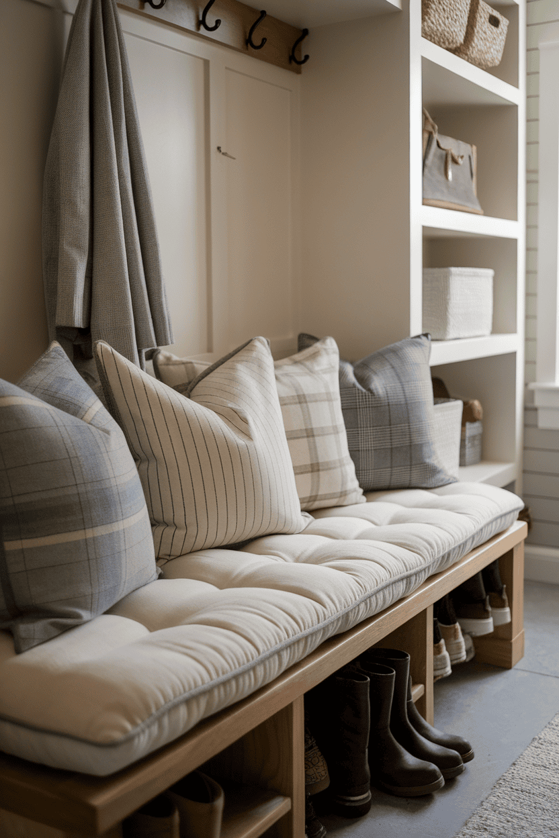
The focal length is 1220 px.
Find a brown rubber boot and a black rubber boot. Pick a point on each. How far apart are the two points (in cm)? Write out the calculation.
Brown rubber boot: at (390, 750), depth ~ 283.1 cm
Black rubber boot: at (342, 740), depth ~ 273.1 cm
Difference across the image ~ 12.5 cm
Depth difference = 283.1 - 273.1 = 10.0 cm
Distance = sqrt(difference across the image**2 + depth difference**2) = sqrt(12.5**2 + 10.0**2) = 16.0 cm
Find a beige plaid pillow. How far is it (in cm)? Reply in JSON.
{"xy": [301, 420], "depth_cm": 320.0}
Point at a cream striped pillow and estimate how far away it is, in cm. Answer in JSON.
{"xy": [207, 450], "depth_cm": 274.3}
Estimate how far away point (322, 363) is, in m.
3.353
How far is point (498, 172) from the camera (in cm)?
430.5
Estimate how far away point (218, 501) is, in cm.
276.1
